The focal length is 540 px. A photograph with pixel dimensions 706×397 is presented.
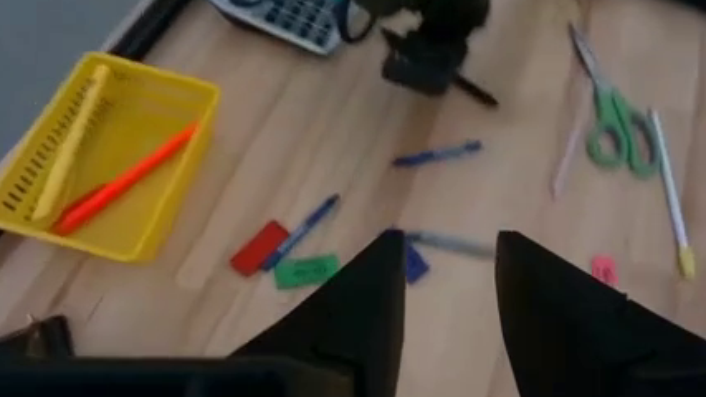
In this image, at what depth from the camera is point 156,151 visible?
45.9 cm

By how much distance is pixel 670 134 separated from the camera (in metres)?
0.516

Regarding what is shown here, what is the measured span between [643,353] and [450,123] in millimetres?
458

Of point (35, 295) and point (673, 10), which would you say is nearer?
point (35, 295)

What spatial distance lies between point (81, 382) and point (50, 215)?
439 mm

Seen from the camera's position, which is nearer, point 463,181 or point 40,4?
point 463,181

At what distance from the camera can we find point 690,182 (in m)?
0.493

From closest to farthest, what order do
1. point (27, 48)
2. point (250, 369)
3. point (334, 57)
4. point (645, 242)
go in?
point (250, 369)
point (645, 242)
point (334, 57)
point (27, 48)

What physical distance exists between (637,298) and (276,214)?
31.6 cm

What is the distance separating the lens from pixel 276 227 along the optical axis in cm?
44.4

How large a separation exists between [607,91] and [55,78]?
143.4cm

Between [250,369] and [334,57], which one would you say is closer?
[250,369]

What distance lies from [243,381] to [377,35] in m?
0.537

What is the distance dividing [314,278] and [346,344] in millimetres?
368

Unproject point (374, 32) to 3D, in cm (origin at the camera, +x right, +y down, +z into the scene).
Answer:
(2.3, -17.1, 54.3)

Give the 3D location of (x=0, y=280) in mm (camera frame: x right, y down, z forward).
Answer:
(-255, 59, 419)

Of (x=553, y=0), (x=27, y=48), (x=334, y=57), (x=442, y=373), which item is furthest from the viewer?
(x=27, y=48)

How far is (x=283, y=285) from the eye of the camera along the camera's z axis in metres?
0.425

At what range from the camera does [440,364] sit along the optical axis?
41.1 cm

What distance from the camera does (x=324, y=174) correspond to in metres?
0.473

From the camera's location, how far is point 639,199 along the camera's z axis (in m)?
0.482

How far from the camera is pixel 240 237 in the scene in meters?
0.444

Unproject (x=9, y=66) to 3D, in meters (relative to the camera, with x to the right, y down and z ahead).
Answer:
(-0.903, -0.350, 1.488)
